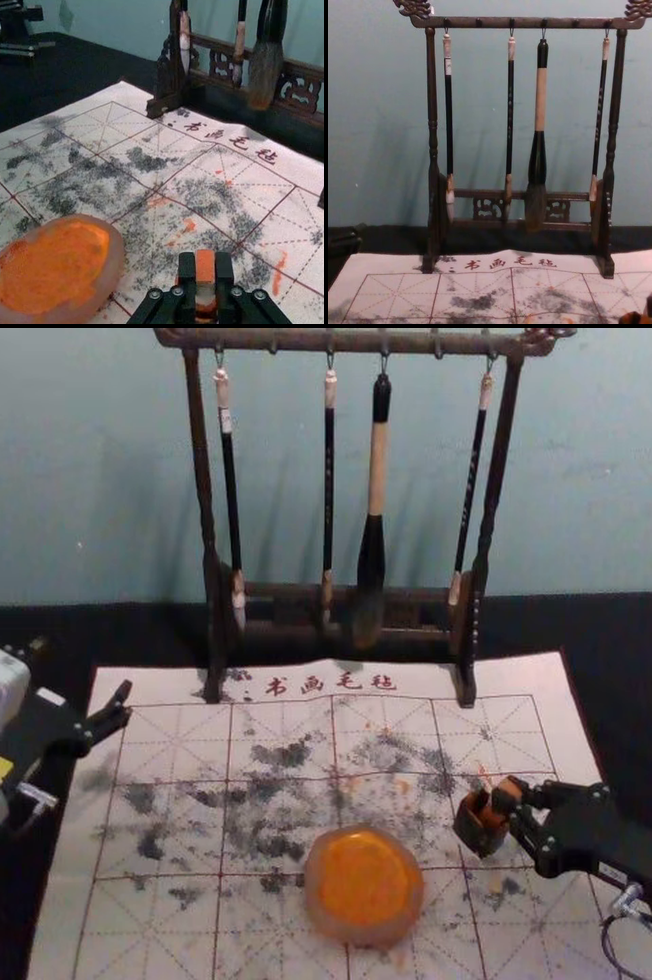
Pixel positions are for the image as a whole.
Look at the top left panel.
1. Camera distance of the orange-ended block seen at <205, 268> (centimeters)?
14.8
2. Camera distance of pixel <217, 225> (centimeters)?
28.4
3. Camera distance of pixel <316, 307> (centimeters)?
22.0
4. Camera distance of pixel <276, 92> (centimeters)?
33.3
